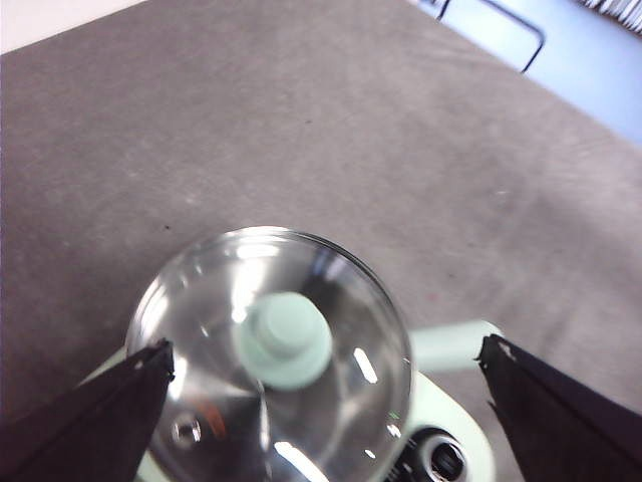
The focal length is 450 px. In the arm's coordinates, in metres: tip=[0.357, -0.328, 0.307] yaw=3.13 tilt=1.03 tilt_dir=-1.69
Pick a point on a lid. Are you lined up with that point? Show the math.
Lid: pixel (286, 331)
Spot straight below the gripper: (283, 469)
Gap right in the picture ≈ -0.008 m
Gap up in the picture ≈ 0.048 m
Picture right, in the arm's axes = (cos(yaw), sin(yaw)) = (cos(3.13), sin(3.13)) = (-1.000, 0.012)
Picture up, in the arm's axes = (-sin(yaw), cos(yaw)) = (-0.012, -1.000)
Move = gap right * picture right + gap up * picture up = -0.008 * (-1.000, 0.012) + 0.048 * (-0.012, -1.000) = (0.007, -0.048) m
Goal = tip + move = (0.357, -0.328) + (0.007, -0.048) = (0.364, -0.376) m
Length of the move = sqrt(0.007^2 + (-0.048)^2) = 0.049 m
Lined up (within 0.02 m)? 0.049 >= 0.02, so no
